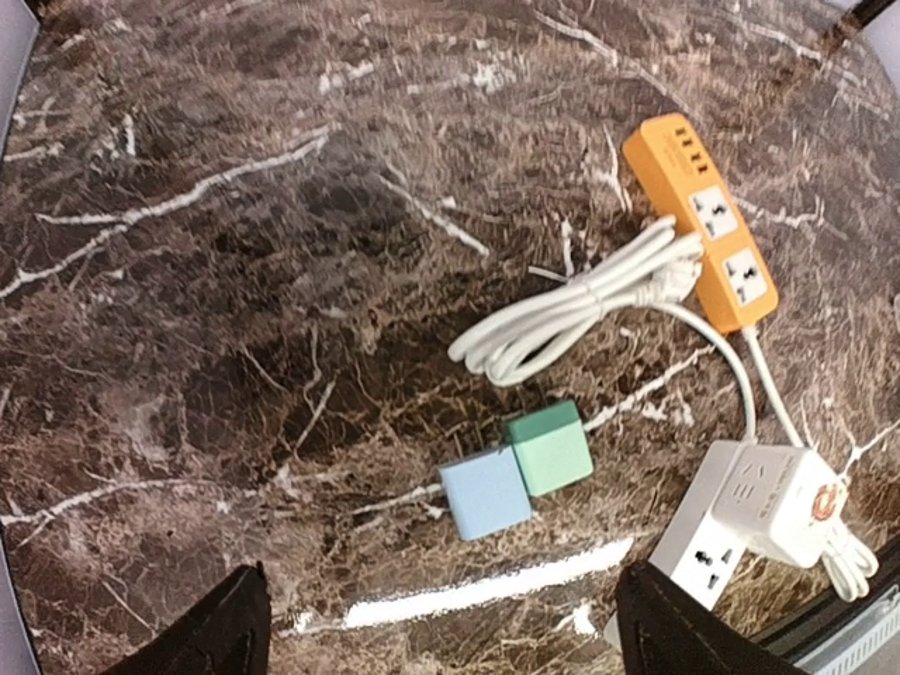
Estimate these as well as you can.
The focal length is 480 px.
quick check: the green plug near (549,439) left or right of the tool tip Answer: right
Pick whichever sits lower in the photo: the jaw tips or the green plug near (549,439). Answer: the jaw tips
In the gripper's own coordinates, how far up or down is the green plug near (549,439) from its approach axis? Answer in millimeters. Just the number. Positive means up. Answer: -66
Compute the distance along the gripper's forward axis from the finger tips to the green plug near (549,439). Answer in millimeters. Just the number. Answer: 148
